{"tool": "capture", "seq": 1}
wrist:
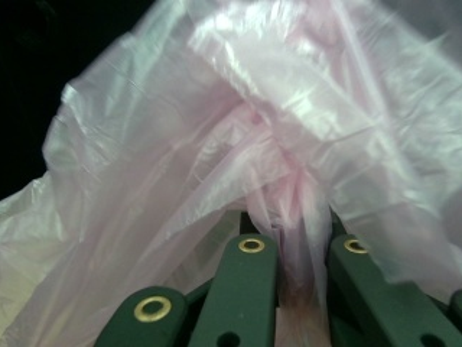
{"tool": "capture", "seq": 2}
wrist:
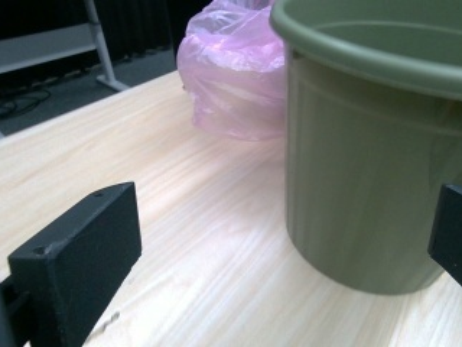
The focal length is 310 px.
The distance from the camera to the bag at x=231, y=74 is 0.35 meters.
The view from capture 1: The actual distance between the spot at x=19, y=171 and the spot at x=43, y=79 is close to 0.44 meters.
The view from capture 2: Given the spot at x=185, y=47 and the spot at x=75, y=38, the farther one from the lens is the spot at x=75, y=38.
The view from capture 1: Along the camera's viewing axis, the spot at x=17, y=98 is 1.43 meters out.
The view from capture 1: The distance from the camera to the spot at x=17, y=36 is 1.39 meters.
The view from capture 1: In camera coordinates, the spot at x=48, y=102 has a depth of 1.55 meters.
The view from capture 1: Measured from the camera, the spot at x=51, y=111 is 1.57 meters away.
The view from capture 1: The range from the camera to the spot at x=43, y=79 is 1.49 meters.
